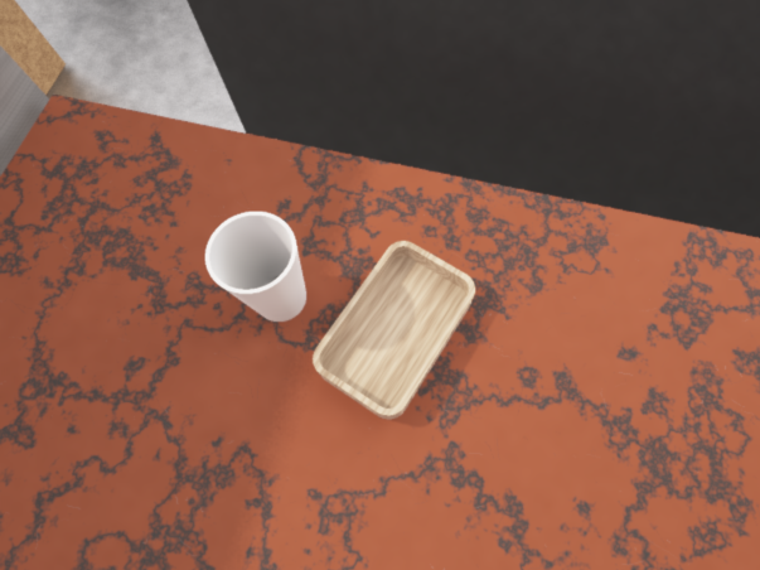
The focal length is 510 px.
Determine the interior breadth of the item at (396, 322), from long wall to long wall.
About 3.4 inches
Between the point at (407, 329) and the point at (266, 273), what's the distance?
About 6.0 inches
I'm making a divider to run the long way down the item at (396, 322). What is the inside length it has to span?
About 5.7 inches
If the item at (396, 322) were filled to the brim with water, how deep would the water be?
About 1.0 inches
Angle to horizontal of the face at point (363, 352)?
About 0°
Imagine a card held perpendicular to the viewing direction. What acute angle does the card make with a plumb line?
About 69°
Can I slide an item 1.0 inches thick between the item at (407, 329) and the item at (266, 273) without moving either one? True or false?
True
